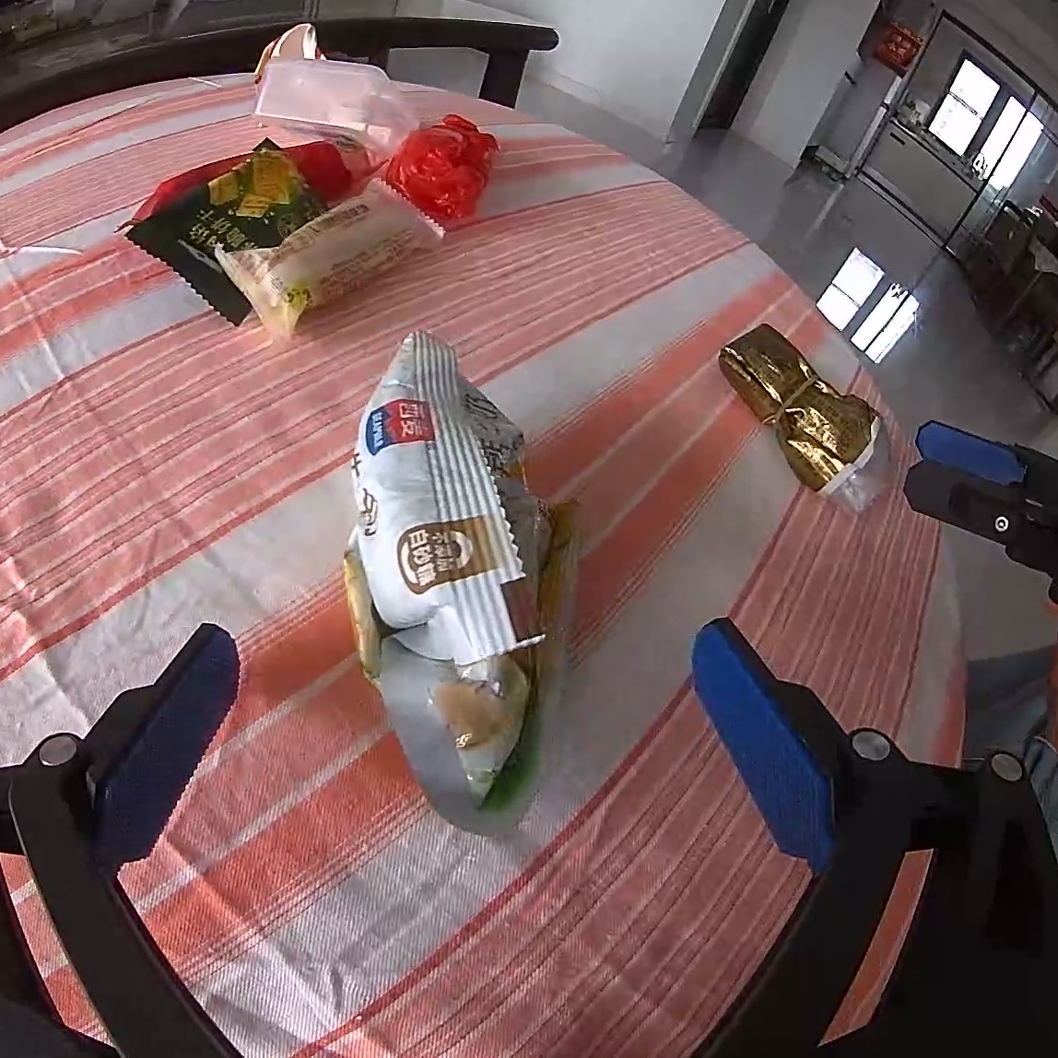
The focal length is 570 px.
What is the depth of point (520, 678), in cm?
10.6
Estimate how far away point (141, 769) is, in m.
0.066
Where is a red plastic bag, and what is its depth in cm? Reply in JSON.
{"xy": [440, 170], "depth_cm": 23.0}
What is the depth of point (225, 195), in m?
0.184
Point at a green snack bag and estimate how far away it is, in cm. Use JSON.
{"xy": [255, 203], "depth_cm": 19.1}
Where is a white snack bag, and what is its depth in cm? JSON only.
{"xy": [440, 557], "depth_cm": 9.3}
